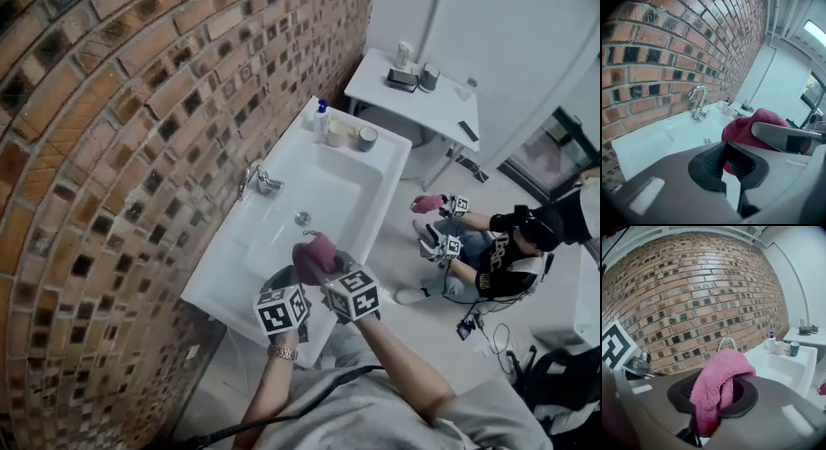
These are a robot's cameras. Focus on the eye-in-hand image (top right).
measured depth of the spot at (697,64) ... 30.1 cm
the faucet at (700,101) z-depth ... 41.8 cm
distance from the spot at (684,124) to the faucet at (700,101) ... 17.7 cm
